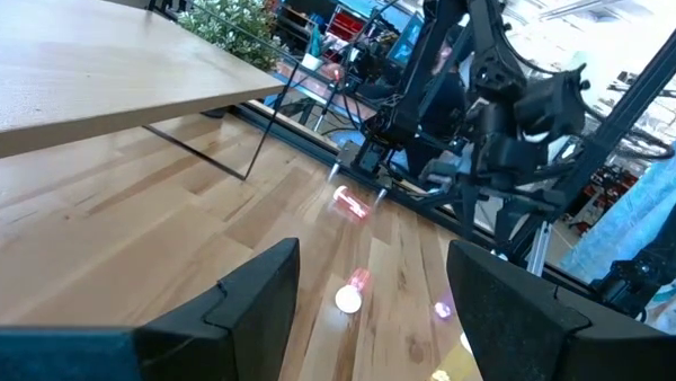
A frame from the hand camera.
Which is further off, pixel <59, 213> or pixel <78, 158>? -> Pixel <78, 158>
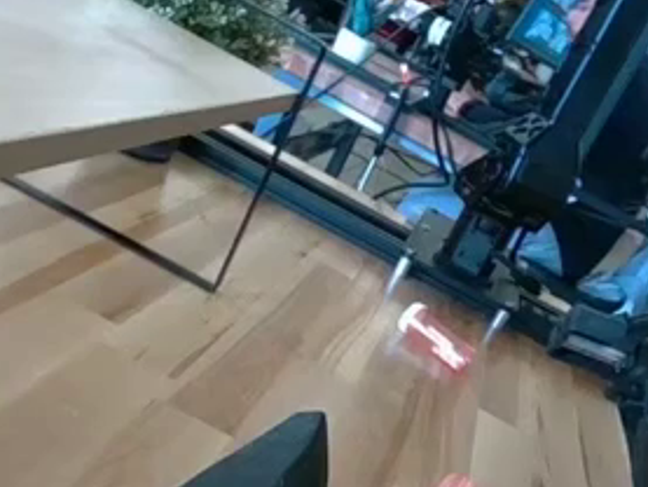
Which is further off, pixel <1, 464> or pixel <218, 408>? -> Pixel <218, 408>
